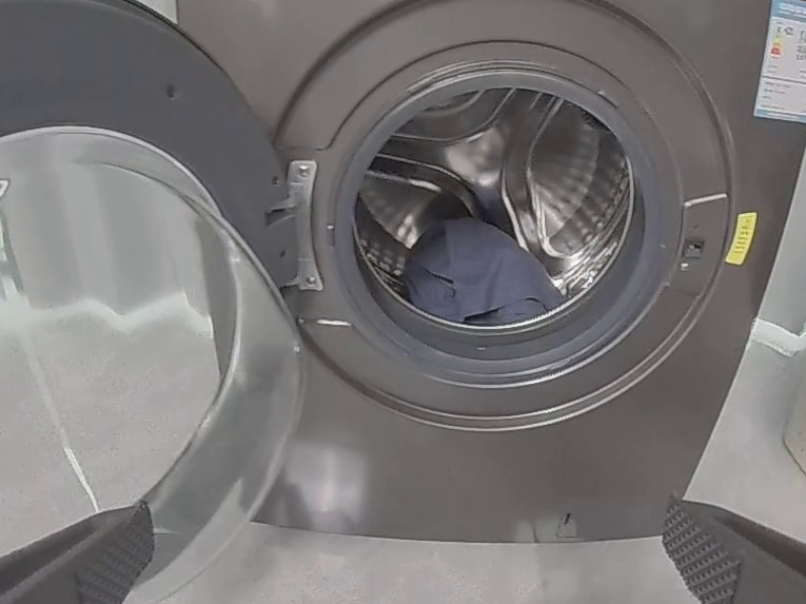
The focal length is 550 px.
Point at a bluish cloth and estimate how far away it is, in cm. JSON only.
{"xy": [471, 273], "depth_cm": 70.4}
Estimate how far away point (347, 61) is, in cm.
45.6
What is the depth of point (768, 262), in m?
0.494
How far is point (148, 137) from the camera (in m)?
0.325
